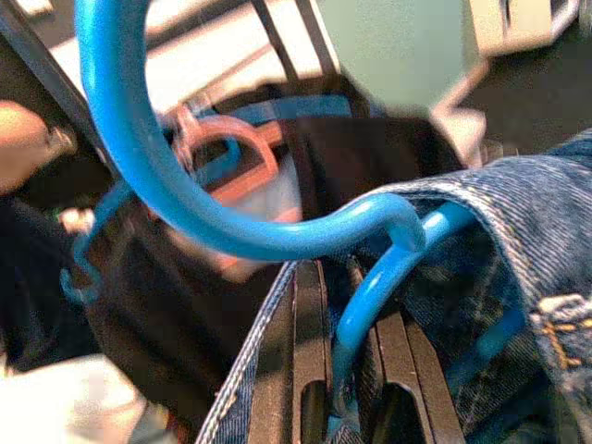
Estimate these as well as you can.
Relative to the camera, the point at (468,202) sits at a depth of 7.2 centimeters.
The photo places the point at (92,319) at a depth of 32.2 centimeters.
The photo places the point at (136,248) at a depth of 30.4 centimeters.
Between the point at (542,318) and the point at (229,117), the one closer to the camera is the point at (542,318).
From the point at (229,117) to the point at (272,136) it is 3.7 centimeters.
